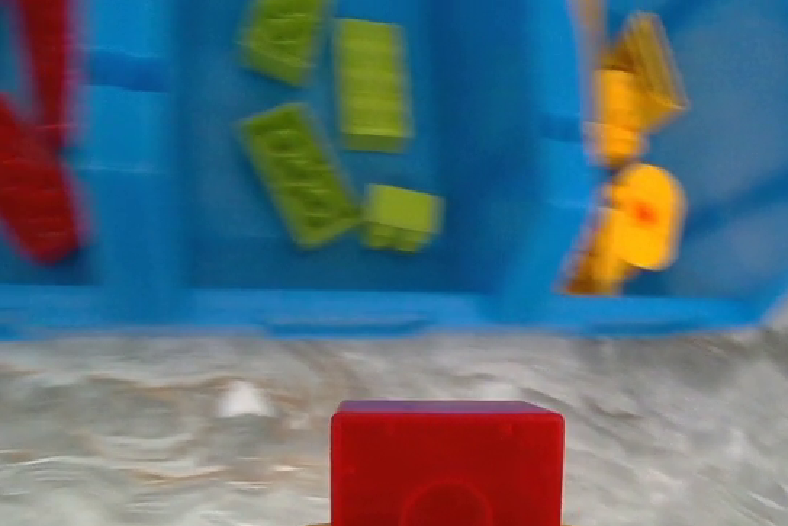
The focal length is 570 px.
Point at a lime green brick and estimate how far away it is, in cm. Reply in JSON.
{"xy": [312, 195], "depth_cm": 27.1}
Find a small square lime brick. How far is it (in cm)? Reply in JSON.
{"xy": [402, 217], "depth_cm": 27.3}
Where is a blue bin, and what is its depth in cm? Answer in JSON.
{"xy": [170, 220], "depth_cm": 18.4}
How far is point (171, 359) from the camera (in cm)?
26.2
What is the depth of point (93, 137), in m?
0.161
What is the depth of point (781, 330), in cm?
39.0
